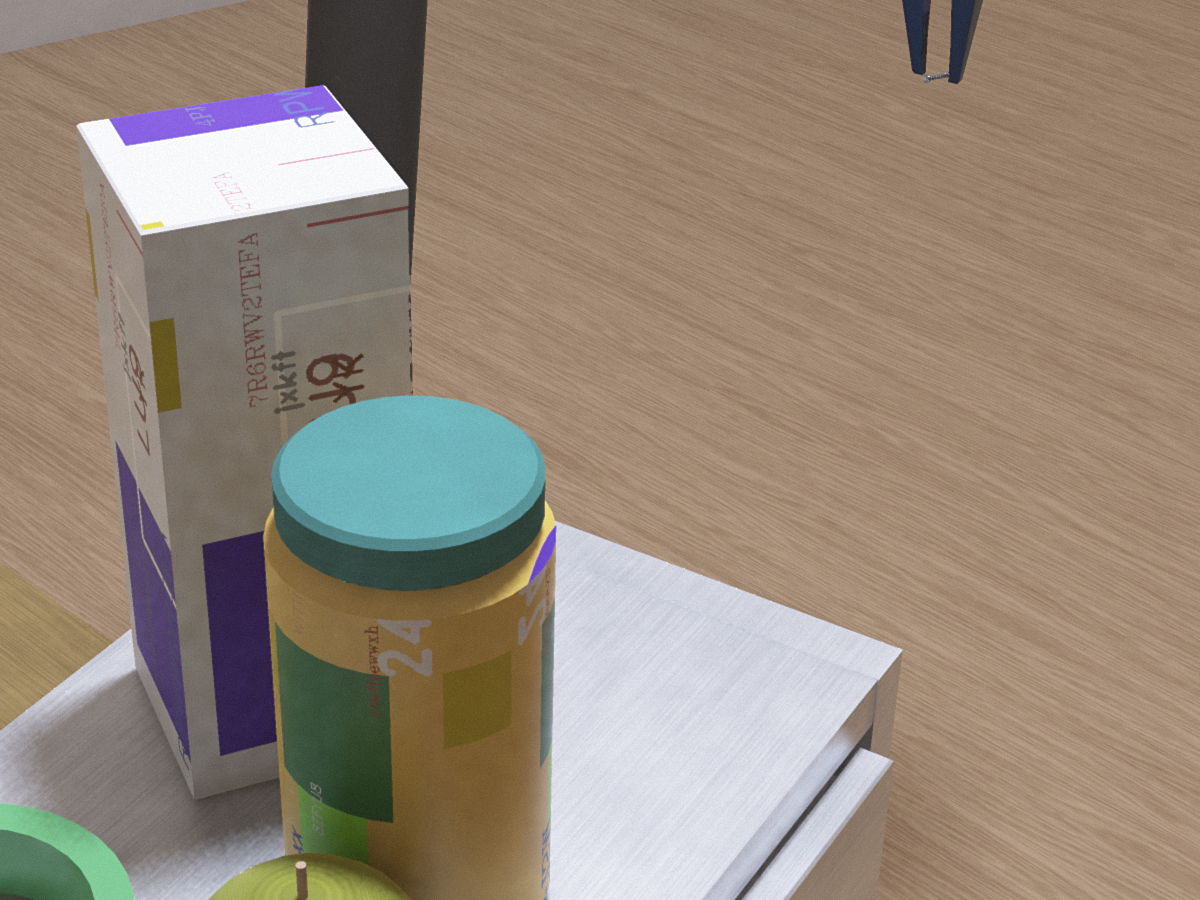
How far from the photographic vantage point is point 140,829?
65.4 cm

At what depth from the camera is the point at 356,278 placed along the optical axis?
0.59m

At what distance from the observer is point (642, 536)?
129.43 inches

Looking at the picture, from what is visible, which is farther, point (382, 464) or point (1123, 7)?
point (1123, 7)

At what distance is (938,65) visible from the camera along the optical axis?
15.374 ft

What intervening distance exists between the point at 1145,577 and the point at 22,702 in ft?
6.85

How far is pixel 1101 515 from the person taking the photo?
3361 millimetres

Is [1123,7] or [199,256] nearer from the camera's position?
[199,256]

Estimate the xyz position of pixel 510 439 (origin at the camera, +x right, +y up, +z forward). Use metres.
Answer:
(-0.022, 0.003, 0.570)

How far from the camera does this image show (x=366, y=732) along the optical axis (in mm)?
561

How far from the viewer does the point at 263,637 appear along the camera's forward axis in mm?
644

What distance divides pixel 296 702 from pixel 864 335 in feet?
10.68

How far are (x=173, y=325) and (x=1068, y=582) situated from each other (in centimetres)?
275.8

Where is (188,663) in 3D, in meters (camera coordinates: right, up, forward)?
(-0.114, -0.059, 0.637)

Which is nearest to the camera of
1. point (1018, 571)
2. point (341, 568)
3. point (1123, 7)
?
point (341, 568)

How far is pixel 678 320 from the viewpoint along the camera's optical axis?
3800mm

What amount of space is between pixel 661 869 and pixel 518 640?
0.387 ft
